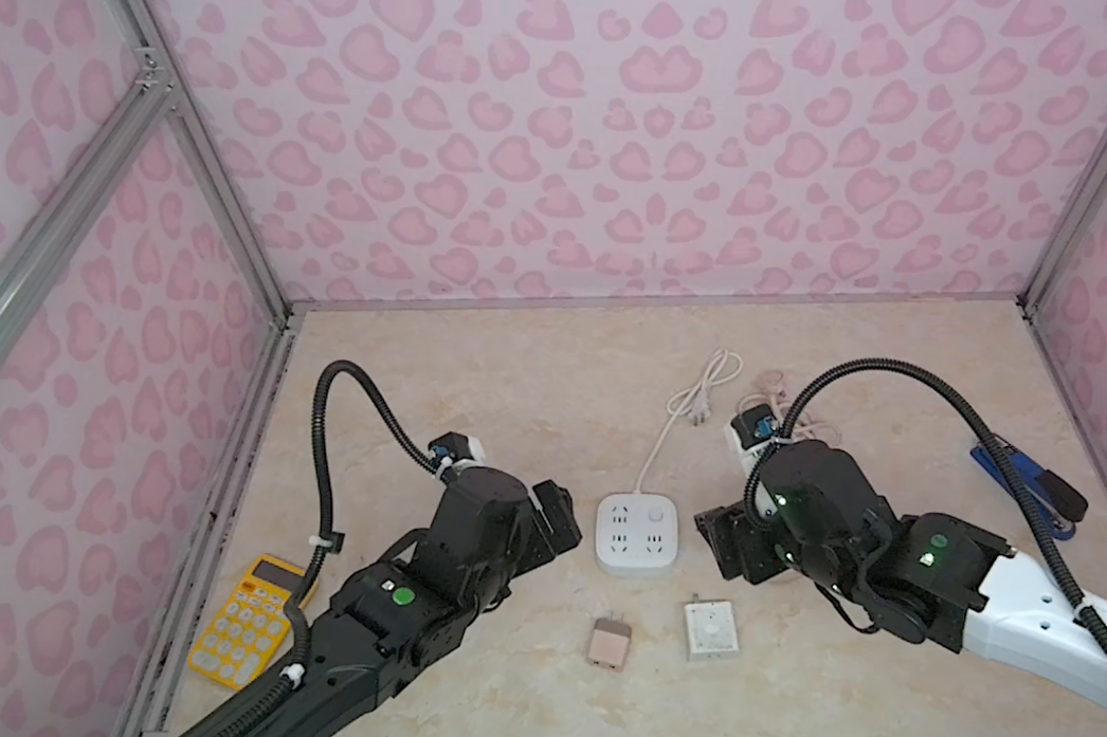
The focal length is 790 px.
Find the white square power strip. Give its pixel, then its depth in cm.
(636, 533), 95.1 cm
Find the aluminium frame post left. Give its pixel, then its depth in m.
(137, 24), 0.892 m
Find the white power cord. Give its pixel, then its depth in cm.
(684, 402), 109.4 cm
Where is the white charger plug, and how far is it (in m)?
(711, 625), 0.876 m
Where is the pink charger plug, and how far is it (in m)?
(611, 636), 0.881 m
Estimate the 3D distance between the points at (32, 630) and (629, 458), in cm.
66.2
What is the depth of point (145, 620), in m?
0.94
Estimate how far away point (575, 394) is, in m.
1.12
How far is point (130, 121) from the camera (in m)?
0.87
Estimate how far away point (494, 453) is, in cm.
106.1
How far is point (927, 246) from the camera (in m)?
1.20
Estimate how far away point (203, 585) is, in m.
0.96
